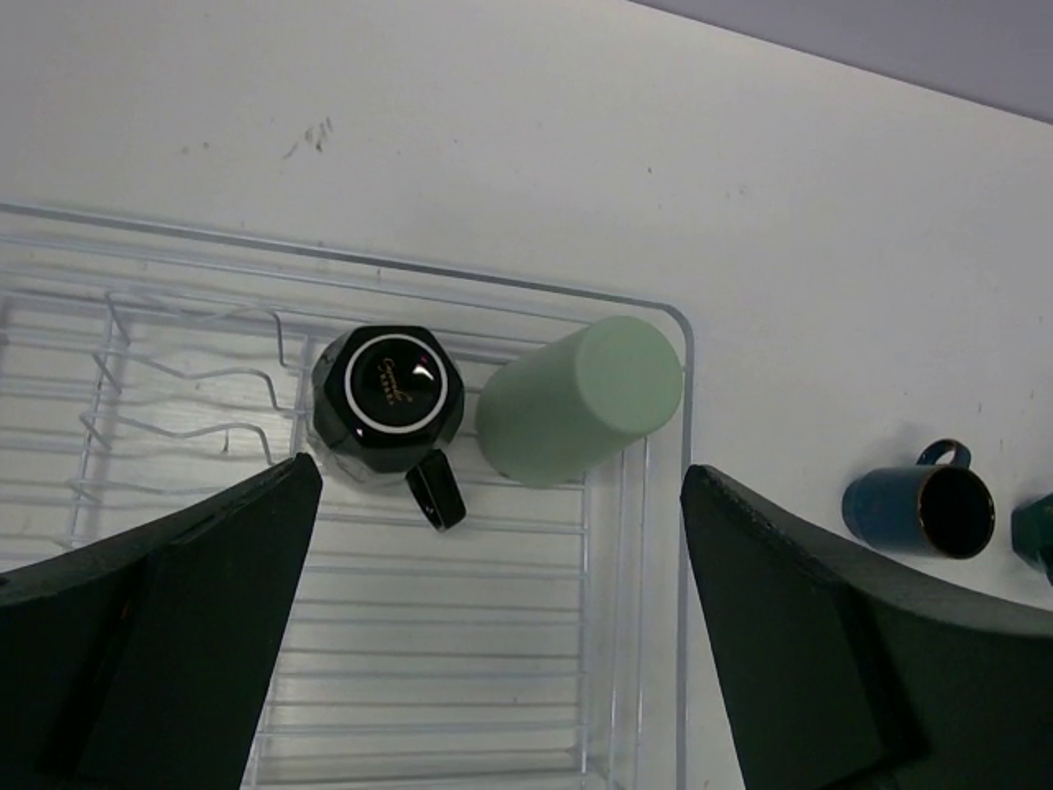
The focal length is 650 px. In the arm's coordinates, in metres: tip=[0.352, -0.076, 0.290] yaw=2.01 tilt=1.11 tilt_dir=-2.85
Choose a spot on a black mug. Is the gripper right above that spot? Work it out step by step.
Black mug: at (389, 387)
Spot straight below the gripper: (396, 510)
Error right in the picture ~ -0.017 m
Error up in the picture ~ 0.050 m
Picture right, in the arm's axes = (cos(yaw), sin(yaw)) = (cos(2.01), sin(2.01)) = (-0.425, 0.905)
Picture up, in the arm's axes = (-sin(yaw), cos(yaw)) = (-0.905, -0.425)
Move = error right * picture right + error up * picture up = -0.017 * (-0.425, 0.905) + 0.050 * (-0.905, -0.425) = (-0.038, -0.037) m
New position = tip + move = (0.352, -0.076) + (-0.038, -0.037) = (0.314, -0.113) m
Distance to move = sqrt((-0.038)**2 + (-0.037)**2) = 0.053 m
Lined up (within 0.02 m)? 0.053 >= 0.02, so no
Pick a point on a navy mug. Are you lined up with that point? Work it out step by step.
Navy mug: at (941, 506)
Spot straight below the gripper: (396, 510)
Error right in the picture ~ 0.381 m
Error up in the picture ~ 0.008 m
Picture right, in the arm's axes = (cos(yaw), sin(yaw)) = (cos(2.01), sin(2.01)) = (-0.425, 0.905)
Picture up, in the arm's axes = (-sin(yaw), cos(yaw)) = (-0.905, -0.425)
Move = error right * picture right + error up * picture up = 0.381 * (-0.425, 0.905) + 0.008 * (-0.905, -0.425) = (-0.169, 0.341) m
New position = tip + move = (0.352, -0.076) + (-0.169, 0.341) = (0.183, 0.265) m
Distance to move = sqrt((-0.169)**2 + 0.341**2) = 0.381 m
Lined up (within 0.02 m)? 0.381 >= 0.02, so no
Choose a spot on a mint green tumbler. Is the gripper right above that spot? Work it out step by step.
Mint green tumbler: at (565, 407)
Spot straight below the gripper: (396, 510)
Error right in the picture ~ 0.069 m
Error up in the picture ~ 0.047 m
Picture right, in the arm's axes = (cos(yaw), sin(yaw)) = (cos(2.01), sin(2.01)) = (-0.425, 0.905)
Picture up, in the arm's axes = (-sin(yaw), cos(yaw)) = (-0.905, -0.425)
Move = error right * picture right + error up * picture up = 0.069 * (-0.425, 0.905) + 0.047 * (-0.905, -0.425) = (-0.072, 0.042) m
New position = tip + move = (0.352, -0.076) + (-0.072, 0.042) = (0.280, -0.034) m
Distance to move = sqrt((-0.072)**2 + 0.042**2) = 0.083 m
Lined up (within 0.02 m)? 0.083 >= 0.02, so no
